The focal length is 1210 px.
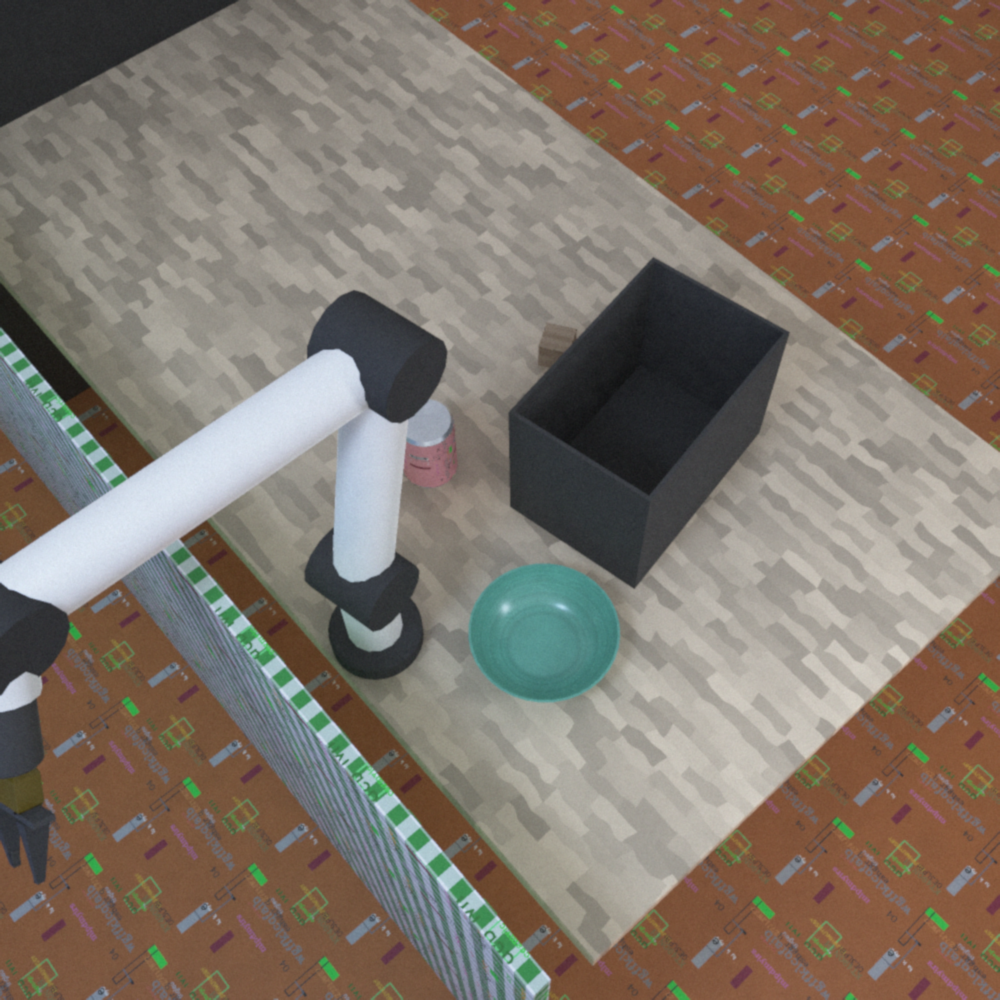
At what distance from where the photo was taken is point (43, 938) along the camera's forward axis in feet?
6.450

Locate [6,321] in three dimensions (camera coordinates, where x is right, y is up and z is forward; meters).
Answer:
(-0.925, 0.335, 2.260)

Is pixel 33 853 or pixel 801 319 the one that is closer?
pixel 33 853

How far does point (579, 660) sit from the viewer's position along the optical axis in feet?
4.856

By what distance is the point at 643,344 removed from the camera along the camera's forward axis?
1668mm

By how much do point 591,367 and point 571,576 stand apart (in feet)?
0.888

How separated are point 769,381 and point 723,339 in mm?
82

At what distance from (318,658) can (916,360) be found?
1.379 m

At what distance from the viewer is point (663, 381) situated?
169.5 cm

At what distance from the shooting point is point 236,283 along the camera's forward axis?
1.803m

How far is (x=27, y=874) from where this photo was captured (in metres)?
2.019

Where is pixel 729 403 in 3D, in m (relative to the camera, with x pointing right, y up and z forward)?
(0.269, 0.113, 1.410)

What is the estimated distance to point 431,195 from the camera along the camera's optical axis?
6.194 feet

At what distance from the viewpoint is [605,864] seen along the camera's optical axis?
135.9 centimetres

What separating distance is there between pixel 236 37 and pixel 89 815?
1.364m

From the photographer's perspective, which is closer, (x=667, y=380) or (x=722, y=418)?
(x=722, y=418)

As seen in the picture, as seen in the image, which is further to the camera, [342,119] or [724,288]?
[342,119]
